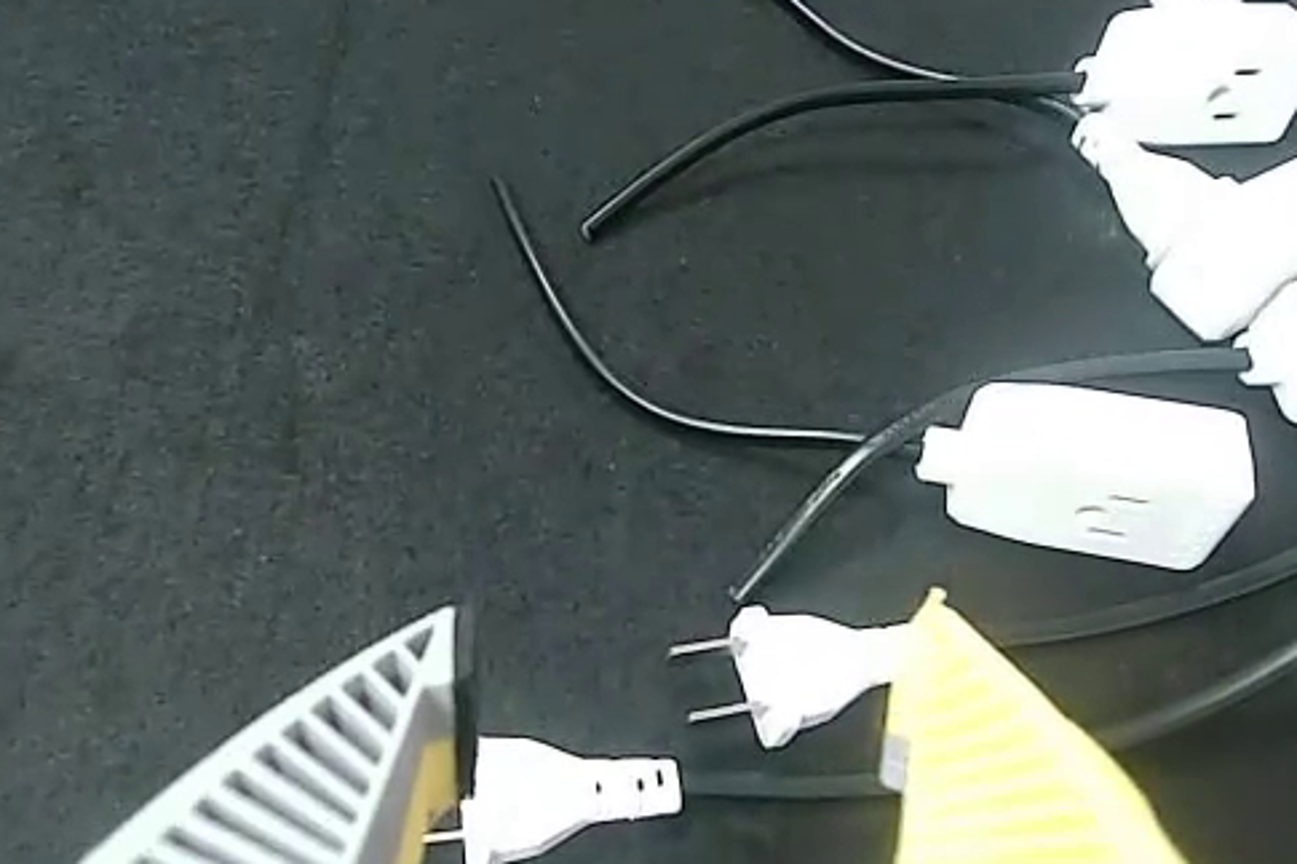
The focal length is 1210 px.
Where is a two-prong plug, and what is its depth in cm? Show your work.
Location: (792, 672)
Edges: (775, 751), (792, 613)
Size in pixels = √((792 - 775)² + (751 - 613)²) = 139 px
Real size ≈ 2.5 cm
Depth = focal length × real size / size in pixels = 1210 × 2.5 / 139 = 21.8 cm
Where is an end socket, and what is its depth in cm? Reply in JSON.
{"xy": [1207, 60], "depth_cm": 27.9}
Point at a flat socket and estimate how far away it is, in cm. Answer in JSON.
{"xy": [1111, 474], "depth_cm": 22.0}
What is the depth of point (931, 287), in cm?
27.3
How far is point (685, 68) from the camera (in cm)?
30.7
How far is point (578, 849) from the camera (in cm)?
20.8
